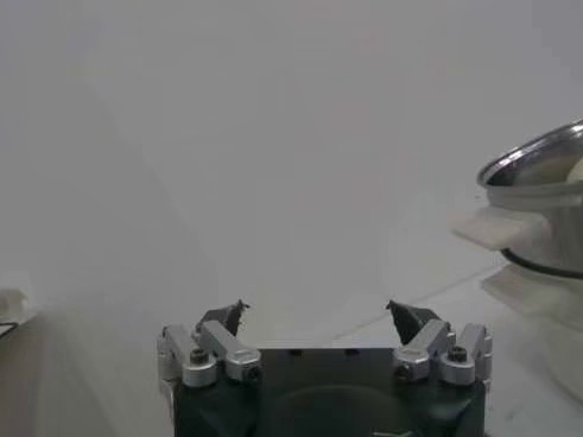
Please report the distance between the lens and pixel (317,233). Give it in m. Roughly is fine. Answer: 0.65 meters
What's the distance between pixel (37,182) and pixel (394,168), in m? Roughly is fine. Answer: 0.57 meters
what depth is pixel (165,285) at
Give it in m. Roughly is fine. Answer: 0.66 meters
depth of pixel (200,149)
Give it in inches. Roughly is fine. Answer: 24 inches
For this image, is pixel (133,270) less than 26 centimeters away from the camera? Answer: No
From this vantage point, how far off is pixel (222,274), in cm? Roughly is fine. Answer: 66 centimeters
